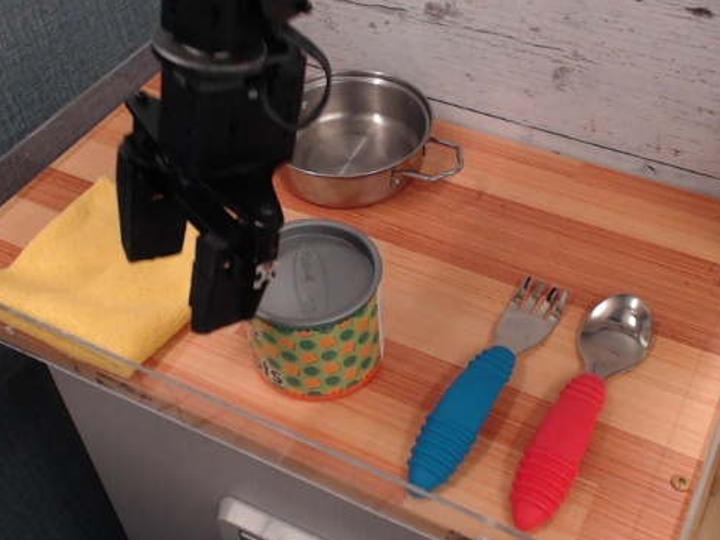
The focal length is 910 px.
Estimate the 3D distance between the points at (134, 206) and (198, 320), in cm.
6.1
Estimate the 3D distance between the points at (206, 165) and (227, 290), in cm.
5.0
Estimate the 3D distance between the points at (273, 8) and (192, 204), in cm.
8.4
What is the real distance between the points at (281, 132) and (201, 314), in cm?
7.5
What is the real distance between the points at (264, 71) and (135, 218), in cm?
9.5
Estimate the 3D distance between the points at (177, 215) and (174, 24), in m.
0.103
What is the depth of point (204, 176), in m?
0.332
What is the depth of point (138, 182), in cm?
37.0
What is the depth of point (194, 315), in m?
0.352
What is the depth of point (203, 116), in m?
0.321
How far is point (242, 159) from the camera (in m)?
0.344
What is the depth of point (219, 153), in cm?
33.5
